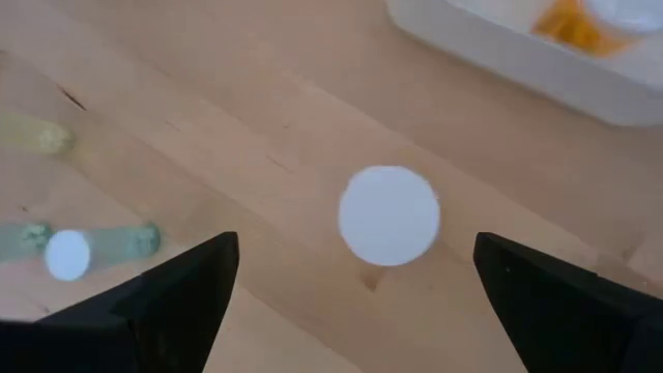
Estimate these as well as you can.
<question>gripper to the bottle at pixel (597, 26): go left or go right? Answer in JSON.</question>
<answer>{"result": "right"}</answer>
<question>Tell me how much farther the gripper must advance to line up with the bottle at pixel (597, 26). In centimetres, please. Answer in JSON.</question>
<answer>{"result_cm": 6.2}</answer>
